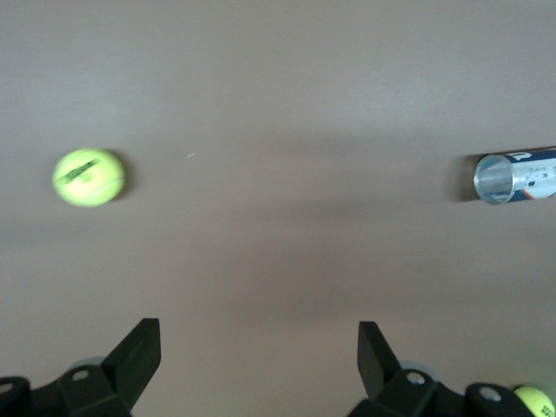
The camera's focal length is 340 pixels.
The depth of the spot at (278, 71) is 446 mm.
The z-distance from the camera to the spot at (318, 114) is 469 mm.
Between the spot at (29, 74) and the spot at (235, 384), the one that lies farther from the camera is the spot at (235, 384).
